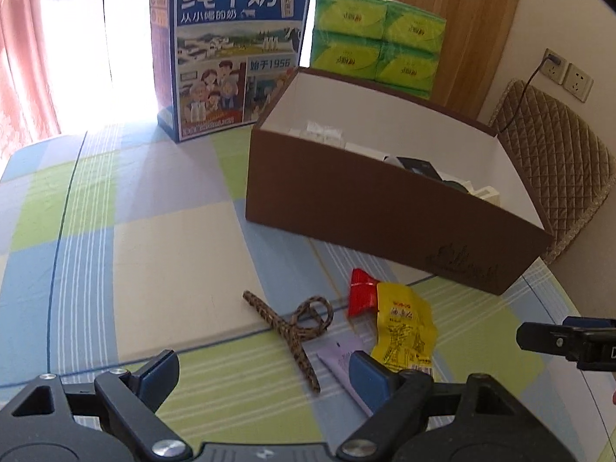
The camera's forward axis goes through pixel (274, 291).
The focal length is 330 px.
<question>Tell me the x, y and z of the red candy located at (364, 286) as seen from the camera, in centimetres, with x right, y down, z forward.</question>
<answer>9.7, 1.0, 30.9</answer>
